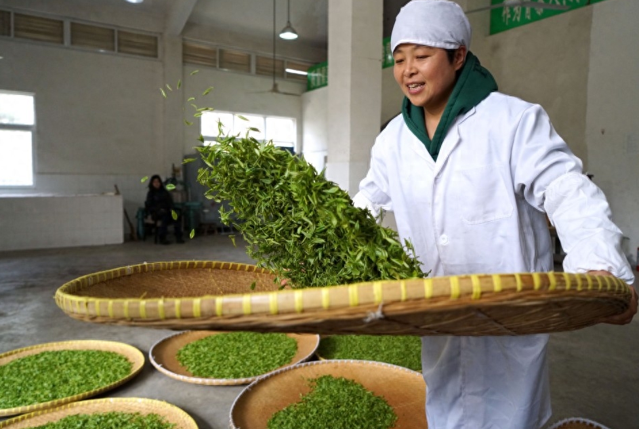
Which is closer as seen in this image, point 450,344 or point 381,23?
point 450,344

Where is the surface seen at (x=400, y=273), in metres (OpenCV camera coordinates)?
(0.22, 0.16, 1.18)

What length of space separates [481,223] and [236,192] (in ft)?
2.50

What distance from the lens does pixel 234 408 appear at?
2.36 m

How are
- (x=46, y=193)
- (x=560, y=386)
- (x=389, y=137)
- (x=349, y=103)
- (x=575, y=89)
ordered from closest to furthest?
(x=389, y=137), (x=560, y=386), (x=349, y=103), (x=575, y=89), (x=46, y=193)

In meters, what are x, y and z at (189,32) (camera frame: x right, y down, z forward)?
(-3.24, -4.54, 11.13)

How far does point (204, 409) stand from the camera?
261 centimetres

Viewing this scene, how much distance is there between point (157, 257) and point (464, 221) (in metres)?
6.98

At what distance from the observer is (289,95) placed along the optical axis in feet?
42.0

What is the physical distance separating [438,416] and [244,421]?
1.20 metres

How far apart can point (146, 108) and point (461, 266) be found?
1080cm

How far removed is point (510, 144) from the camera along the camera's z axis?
4.06 feet

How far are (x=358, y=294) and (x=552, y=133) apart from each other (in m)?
0.84

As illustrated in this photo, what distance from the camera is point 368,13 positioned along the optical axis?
17.2 feet

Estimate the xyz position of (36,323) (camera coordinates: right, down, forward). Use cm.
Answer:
(-265, 102, 421)

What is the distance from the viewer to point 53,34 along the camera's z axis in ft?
31.5

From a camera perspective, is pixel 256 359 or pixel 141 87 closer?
pixel 256 359

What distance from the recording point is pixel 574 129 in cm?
726

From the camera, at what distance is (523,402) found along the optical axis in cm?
131

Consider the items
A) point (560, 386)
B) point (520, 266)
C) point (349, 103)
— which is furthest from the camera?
point (349, 103)

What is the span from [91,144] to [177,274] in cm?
988

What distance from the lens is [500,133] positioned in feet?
4.12

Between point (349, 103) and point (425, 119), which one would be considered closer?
point (425, 119)
